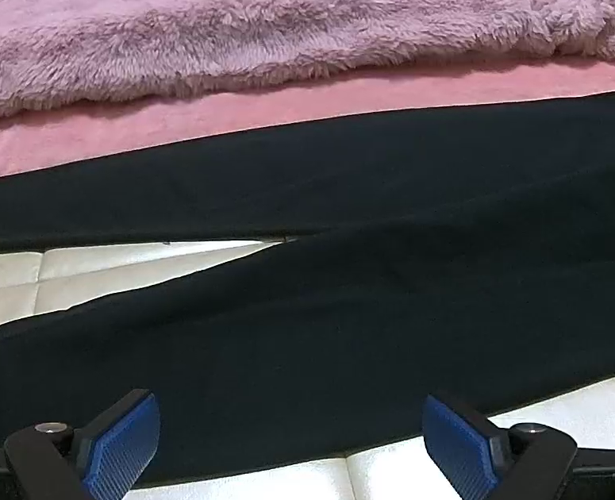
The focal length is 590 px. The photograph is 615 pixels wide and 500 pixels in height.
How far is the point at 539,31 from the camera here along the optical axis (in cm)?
63.3

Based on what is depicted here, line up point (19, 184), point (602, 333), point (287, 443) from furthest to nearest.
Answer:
point (19, 184), point (602, 333), point (287, 443)

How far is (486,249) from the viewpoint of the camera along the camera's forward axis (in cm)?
40.8

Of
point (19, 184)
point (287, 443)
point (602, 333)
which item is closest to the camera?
point (287, 443)

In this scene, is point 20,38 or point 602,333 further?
point 20,38

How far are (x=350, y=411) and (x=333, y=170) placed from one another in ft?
0.79

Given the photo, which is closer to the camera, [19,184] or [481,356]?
[481,356]

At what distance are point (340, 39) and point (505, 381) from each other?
0.41 metres

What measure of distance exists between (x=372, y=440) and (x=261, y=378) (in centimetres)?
7.7

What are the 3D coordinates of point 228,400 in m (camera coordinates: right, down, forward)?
(-0.046, 0.088, 0.338)

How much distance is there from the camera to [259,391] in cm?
34.2

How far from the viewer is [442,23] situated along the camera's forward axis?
1.996ft

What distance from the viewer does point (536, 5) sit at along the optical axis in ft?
2.07

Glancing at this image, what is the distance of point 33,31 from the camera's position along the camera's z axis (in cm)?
55.1

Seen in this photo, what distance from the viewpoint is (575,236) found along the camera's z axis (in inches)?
16.13

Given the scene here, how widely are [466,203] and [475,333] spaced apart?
11.5 cm

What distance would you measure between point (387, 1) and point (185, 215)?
333mm

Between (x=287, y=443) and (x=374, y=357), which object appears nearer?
(x=287, y=443)

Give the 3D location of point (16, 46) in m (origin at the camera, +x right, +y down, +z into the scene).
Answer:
(-0.306, -0.217, 0.545)

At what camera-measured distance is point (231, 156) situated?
53.2 centimetres

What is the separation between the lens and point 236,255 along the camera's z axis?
1.439 ft

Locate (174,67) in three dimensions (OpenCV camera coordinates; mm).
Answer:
(-135, -188, 578)

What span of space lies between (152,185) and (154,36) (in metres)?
0.18
